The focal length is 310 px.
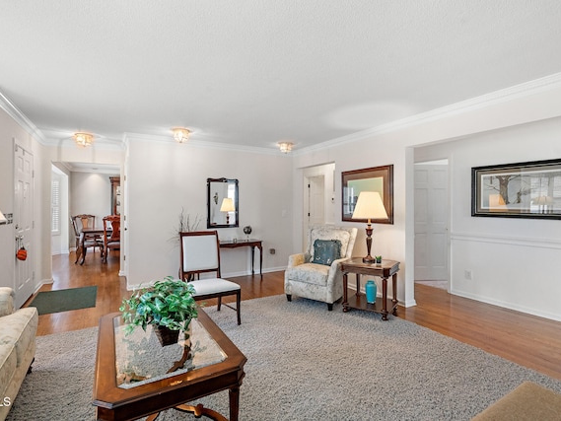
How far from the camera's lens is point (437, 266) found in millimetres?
5281

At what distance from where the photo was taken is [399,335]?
9.87 ft

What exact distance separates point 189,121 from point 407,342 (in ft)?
11.5

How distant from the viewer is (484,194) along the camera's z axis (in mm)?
4169

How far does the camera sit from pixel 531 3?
1.70 m

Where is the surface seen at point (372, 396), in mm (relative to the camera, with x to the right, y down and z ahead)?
(601, 1225, 2049)

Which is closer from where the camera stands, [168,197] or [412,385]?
[412,385]

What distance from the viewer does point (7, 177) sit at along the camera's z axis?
10.8 ft

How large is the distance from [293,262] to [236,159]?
7.64 ft

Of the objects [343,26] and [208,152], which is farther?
[208,152]

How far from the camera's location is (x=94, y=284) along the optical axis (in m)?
4.98

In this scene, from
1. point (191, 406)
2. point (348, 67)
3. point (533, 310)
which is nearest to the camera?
point (191, 406)

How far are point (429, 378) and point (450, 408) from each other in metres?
0.34

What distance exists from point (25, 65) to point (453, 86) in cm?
358

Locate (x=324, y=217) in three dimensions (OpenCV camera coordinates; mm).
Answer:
(967, 152, 6819)

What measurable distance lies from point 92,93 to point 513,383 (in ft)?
13.9

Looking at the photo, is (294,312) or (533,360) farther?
(294,312)

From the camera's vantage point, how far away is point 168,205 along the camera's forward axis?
491cm

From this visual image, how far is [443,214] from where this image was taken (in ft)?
17.4

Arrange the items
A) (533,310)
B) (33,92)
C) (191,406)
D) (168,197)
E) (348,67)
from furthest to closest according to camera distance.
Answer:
(168,197) > (533,310) > (33,92) > (348,67) > (191,406)

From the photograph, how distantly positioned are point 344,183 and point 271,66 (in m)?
2.72

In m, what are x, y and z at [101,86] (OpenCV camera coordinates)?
(-1.64, -1.13, 2.79)

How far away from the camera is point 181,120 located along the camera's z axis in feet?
12.9
